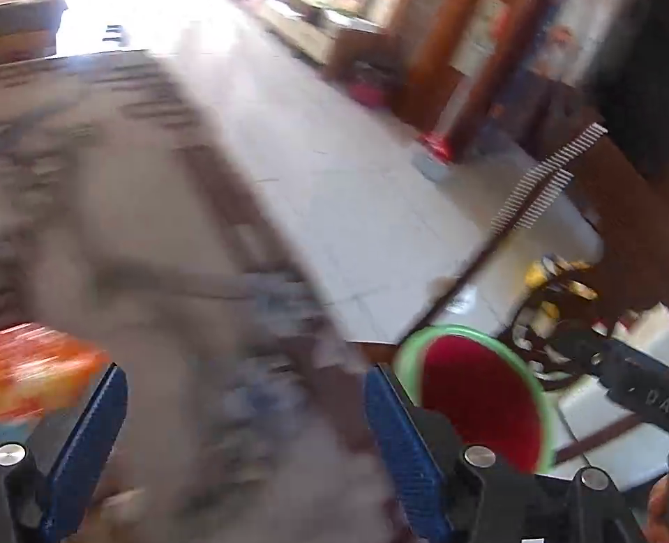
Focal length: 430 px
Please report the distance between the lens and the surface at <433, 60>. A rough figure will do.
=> 2.20 m
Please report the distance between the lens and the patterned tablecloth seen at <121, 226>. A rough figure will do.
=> 0.35 m
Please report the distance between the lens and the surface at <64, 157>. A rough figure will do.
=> 0.38 m
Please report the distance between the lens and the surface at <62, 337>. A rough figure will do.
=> 0.25 m
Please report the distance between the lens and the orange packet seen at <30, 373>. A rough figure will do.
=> 0.20 m
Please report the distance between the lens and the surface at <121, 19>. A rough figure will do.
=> 2.27 m
